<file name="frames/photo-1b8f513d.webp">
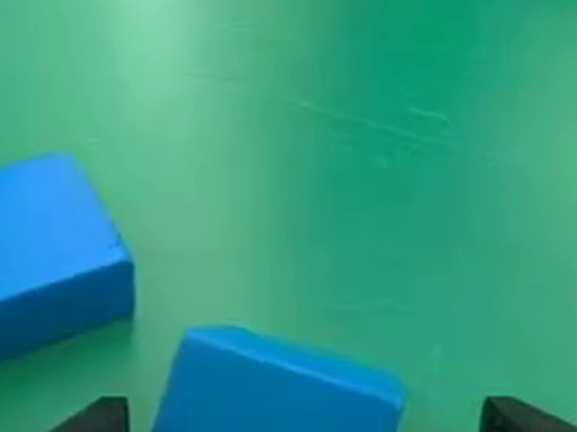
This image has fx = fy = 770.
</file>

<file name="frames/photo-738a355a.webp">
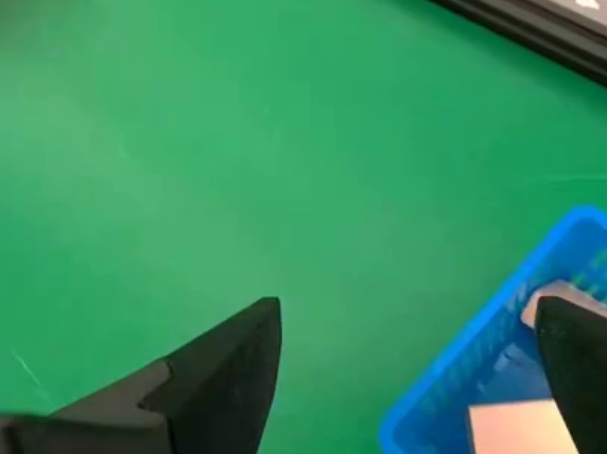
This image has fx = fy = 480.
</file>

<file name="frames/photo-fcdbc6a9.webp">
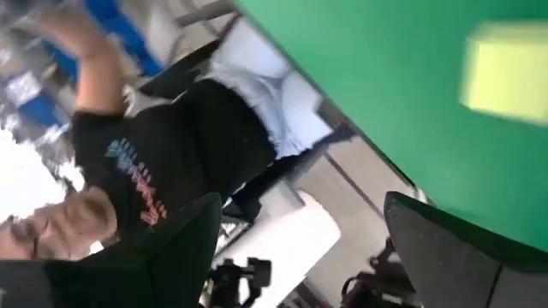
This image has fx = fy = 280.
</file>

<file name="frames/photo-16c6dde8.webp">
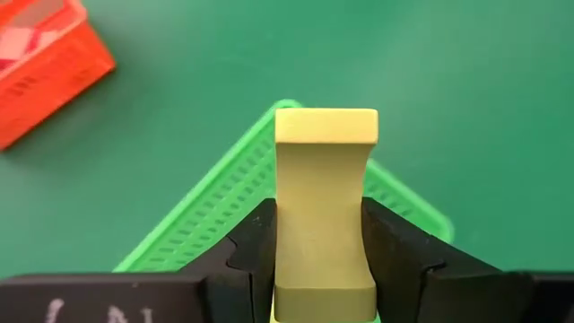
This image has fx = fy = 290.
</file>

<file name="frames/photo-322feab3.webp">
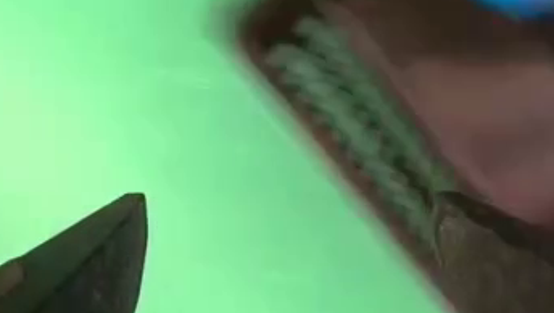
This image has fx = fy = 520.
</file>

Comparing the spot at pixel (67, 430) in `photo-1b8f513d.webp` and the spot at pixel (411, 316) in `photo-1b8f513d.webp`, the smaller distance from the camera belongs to the spot at pixel (67, 430) in `photo-1b8f513d.webp`.
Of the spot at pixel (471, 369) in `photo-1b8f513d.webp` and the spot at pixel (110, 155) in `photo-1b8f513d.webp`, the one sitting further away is the spot at pixel (110, 155) in `photo-1b8f513d.webp`.
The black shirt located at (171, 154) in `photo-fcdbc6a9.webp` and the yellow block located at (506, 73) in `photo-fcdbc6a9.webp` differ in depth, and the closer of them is the yellow block.
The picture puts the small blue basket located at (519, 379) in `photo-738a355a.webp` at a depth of 0.189 meters.
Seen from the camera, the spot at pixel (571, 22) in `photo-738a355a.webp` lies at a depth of 0.235 meters.
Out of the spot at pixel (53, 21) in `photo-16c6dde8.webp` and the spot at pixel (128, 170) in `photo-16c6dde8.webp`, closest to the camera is the spot at pixel (128, 170) in `photo-16c6dde8.webp`.
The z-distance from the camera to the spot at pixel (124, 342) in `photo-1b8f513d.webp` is 0.116 meters.
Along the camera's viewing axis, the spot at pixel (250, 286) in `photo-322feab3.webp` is 0.227 meters out.
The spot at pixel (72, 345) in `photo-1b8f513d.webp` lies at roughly 0.115 meters from the camera.
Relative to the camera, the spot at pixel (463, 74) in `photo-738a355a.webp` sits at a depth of 0.254 meters.
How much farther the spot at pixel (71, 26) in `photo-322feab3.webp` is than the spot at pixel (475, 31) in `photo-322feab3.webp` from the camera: 0.033 meters.
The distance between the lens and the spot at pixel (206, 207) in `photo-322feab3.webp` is 0.214 meters.
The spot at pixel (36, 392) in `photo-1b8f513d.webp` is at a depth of 0.107 meters.
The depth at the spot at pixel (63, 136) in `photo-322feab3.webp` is 0.217 meters.
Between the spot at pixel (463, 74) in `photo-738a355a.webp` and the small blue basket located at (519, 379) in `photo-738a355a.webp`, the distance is 0.161 meters.
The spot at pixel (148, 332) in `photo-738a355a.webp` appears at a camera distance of 0.241 meters.
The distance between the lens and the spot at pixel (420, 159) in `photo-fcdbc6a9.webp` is 0.187 meters.
